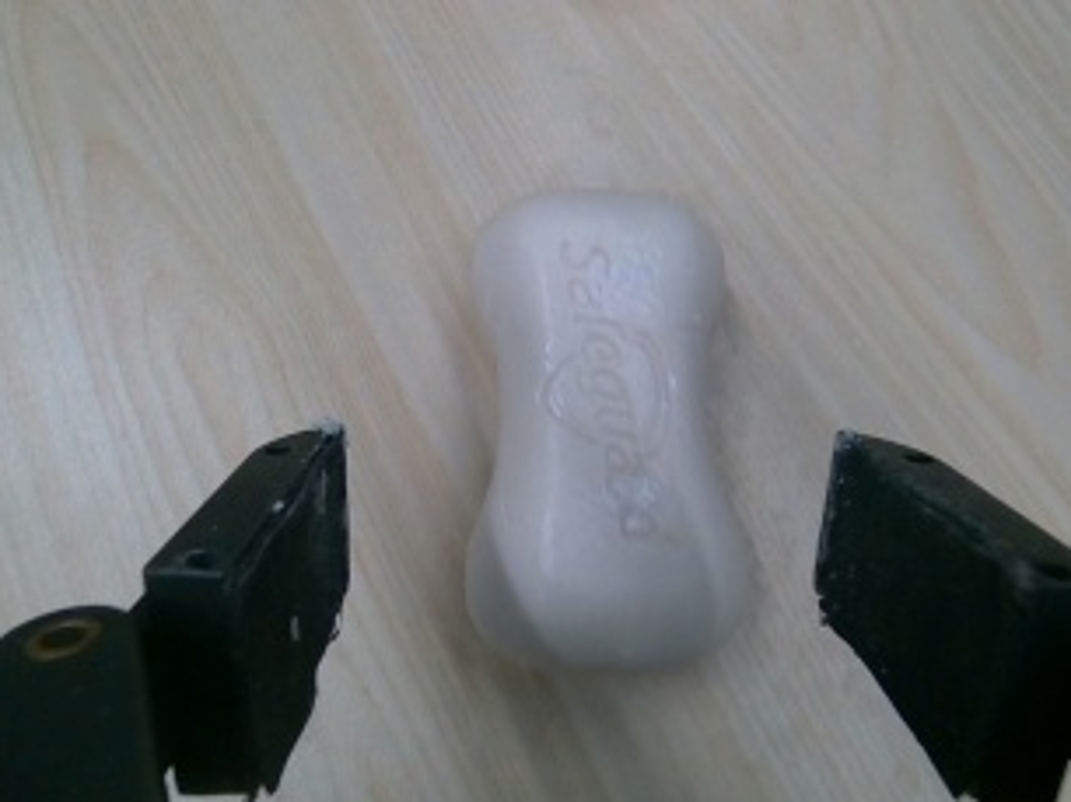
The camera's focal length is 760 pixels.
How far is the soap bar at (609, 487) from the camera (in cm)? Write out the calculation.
True span ≈ 8.9 cm
Edges: (609, 190), (609, 670)
Apparent span = 670 - 190 = 480 px
Distance = focal length × true span / apparent span = 760 × 8.9 / 480 = 14.1 cm
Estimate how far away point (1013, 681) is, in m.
0.069
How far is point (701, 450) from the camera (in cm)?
13.5
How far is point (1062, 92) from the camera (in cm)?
19.1
